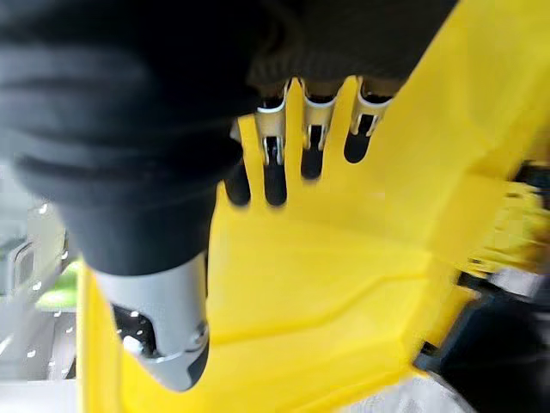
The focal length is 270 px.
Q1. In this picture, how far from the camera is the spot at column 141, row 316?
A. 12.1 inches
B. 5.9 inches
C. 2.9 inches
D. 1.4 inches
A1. C.

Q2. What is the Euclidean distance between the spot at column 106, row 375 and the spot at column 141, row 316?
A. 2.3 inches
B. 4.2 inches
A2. B.

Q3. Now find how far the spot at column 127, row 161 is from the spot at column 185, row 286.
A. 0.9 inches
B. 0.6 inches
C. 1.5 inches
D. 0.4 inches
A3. C.

